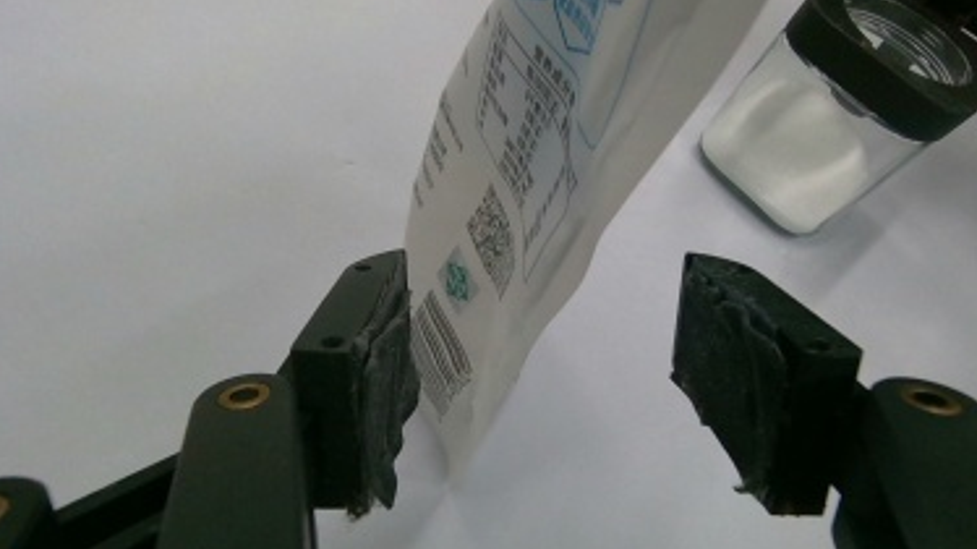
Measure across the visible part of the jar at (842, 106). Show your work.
Real size ≈ 6.9 cm
Edge pixels: (768, 49), (908, 158)
Size in the image = √((908 - 768)² + (158 - 49)²) = 177 px
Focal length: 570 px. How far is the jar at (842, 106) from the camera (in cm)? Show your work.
Depth = focal length · real size / size in the image = 570 · 6.9 / 177 = 22.2 cm
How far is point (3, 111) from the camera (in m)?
0.190
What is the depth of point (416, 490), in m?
0.162
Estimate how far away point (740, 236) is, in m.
0.257
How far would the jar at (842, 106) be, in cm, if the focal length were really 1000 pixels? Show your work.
Depth = focal length · real size / size in the image = 1000 · 6.9 / 177 = 39.0 cm
